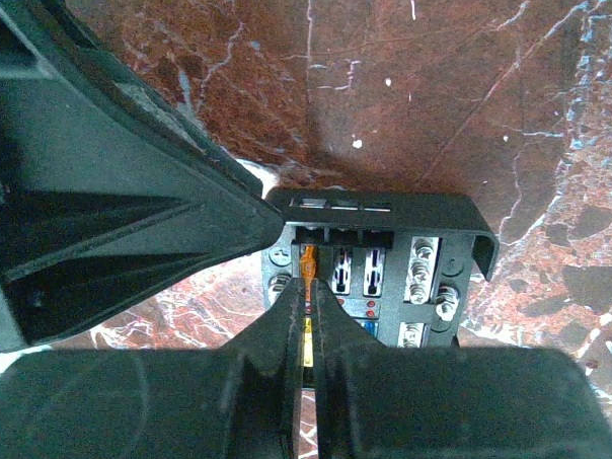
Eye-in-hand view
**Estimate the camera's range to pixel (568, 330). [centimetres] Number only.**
18.2

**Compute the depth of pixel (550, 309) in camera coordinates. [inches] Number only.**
7.0

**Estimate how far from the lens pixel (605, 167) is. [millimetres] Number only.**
146

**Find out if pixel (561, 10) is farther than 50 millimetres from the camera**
yes

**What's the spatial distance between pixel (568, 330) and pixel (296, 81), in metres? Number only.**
0.166

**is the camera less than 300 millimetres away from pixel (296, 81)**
yes

